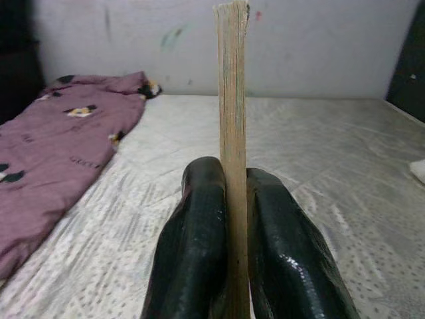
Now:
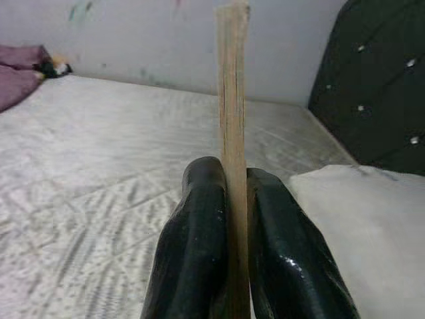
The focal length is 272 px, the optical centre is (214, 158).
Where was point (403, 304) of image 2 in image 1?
out of view
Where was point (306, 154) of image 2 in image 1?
[407, 143]
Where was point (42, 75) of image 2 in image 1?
[144, 97]
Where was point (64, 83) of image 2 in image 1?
[162, 101]
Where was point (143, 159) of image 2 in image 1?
[265, 158]
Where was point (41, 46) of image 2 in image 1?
[142, 72]
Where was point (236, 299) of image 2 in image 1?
on the gripper
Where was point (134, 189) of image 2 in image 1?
hidden
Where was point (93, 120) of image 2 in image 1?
[205, 130]
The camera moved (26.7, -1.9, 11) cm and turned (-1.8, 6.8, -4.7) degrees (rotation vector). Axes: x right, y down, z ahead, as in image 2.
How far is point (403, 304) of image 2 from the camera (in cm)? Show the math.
In image 1: out of view, so can't triangulate
Estimated depth ~ 39.1 cm
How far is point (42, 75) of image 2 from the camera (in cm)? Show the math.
In image 1: (144, 97)
Lens distortion: small
Corrected for the turn = (144, 97) rotated by (1.8, -6.8, 4.7) degrees = (114, 78)
Disparity in x = 114 - 42 = 72 px
Pixels from centre = 114 - 214 = -100 px
Depth = (focal length * move right - pixels from centre * move ahead) / disparity = (272 * 26.7 - (-100) * 11) / 72 = (7262.4 - (-1100)) / 72 = 8362.4 / 72 = 116.1 cm
